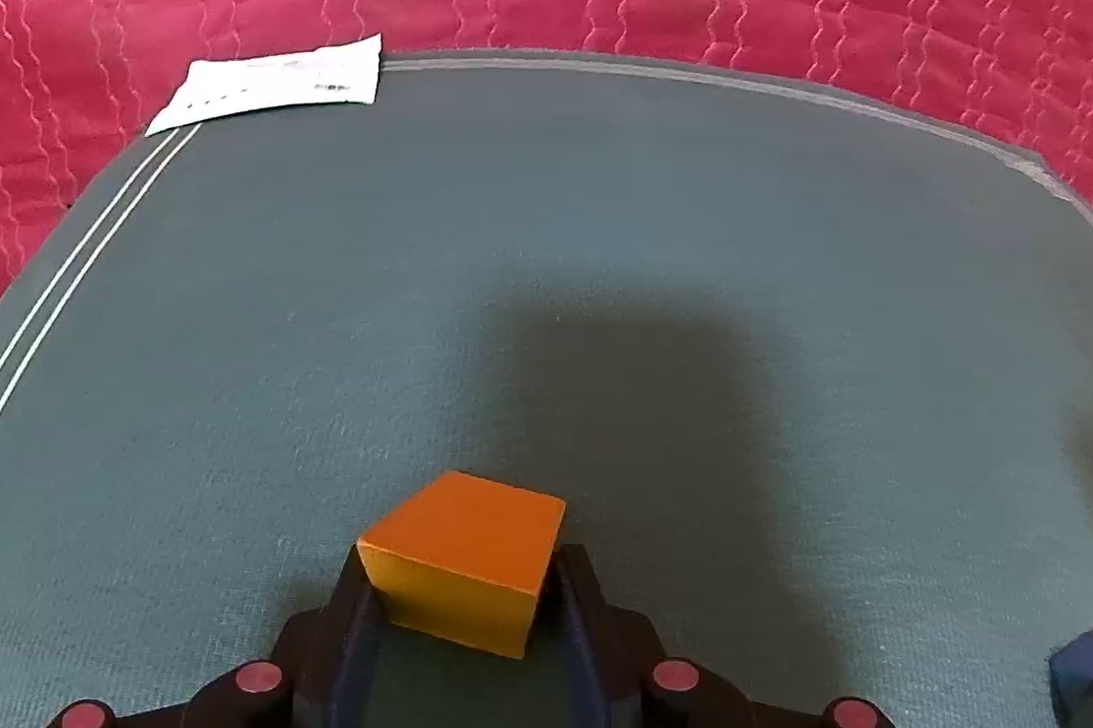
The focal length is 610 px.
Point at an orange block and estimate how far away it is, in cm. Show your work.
Location: (470, 559)
Endpoints: (362, 533), (546, 582)
Size in pixels = √((546 - 362)² + (582 - 533)²) = 190 px
True size ≈ 3.2 cm
Distance = focal length · true size / size in pixels = 610 · 3.2 / 190 = 10.3 cm
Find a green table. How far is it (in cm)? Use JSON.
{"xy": [569, 263], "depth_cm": 21.1}
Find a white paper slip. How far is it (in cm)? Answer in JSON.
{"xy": [283, 91], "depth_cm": 32.5}
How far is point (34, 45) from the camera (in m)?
0.361
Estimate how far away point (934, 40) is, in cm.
35.9
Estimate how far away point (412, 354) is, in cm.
18.2
